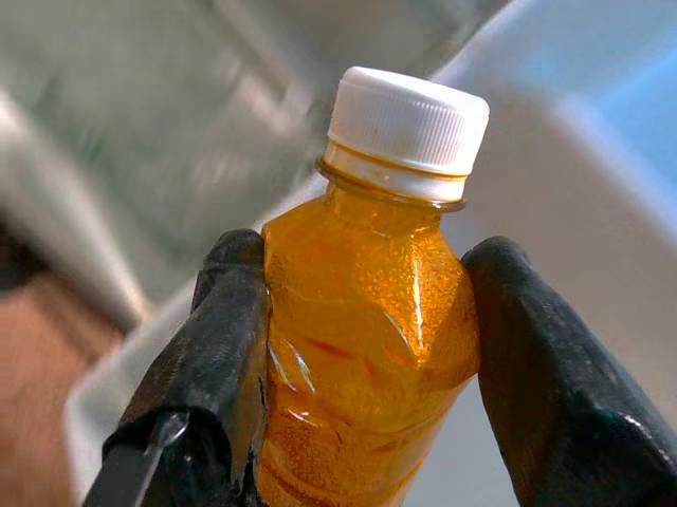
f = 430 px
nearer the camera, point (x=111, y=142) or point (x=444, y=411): Point (x=444, y=411).
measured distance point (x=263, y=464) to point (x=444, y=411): 4 centimeters.
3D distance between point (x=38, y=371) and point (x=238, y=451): 37 centimeters.
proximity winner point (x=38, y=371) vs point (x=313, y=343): Point (x=313, y=343).
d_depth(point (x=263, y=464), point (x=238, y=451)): 3 centimeters.
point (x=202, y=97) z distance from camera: 40 centimeters.
